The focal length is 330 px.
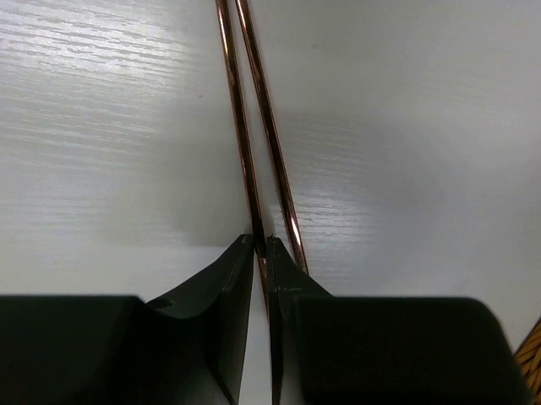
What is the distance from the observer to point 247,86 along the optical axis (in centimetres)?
12.0

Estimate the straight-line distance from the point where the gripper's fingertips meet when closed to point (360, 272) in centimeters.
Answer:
5.9

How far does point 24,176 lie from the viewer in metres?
0.123

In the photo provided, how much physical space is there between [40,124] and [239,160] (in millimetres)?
72

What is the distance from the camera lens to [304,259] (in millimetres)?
160

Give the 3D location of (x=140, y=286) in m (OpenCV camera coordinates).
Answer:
(-0.060, 0.038, 0.153)

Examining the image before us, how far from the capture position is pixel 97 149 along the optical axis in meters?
0.123

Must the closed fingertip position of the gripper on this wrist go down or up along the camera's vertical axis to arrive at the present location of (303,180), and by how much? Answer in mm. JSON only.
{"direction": "up", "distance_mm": 27}

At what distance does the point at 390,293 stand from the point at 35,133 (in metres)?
0.177

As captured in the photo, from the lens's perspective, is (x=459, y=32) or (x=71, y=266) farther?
(x=71, y=266)

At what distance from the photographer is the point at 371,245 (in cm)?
16.2

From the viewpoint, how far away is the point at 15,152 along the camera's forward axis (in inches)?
4.67

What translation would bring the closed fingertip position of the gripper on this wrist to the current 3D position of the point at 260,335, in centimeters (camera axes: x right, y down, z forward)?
(0.1, 5.4, 2.9)

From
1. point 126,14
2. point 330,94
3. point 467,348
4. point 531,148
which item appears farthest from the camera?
point 531,148

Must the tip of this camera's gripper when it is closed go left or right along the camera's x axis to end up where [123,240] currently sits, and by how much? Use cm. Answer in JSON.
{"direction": "left", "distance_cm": 5.7}

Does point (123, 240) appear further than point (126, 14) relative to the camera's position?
Yes

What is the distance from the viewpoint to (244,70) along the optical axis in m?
0.118

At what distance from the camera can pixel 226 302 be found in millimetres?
83

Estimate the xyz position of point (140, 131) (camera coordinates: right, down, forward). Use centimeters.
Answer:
(-4.8, -2.7, 12.2)

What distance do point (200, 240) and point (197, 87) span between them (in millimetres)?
64

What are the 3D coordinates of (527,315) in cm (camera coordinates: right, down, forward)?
(16.1, 7.0, 20.7)

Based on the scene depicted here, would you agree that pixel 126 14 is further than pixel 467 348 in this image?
Yes

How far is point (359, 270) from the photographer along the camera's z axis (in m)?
0.169

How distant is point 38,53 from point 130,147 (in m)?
0.040

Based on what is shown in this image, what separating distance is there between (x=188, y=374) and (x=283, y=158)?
0.094 m

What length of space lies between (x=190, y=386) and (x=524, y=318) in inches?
9.16

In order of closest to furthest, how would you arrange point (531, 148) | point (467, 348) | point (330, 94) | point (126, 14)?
point (467, 348) < point (126, 14) < point (330, 94) < point (531, 148)
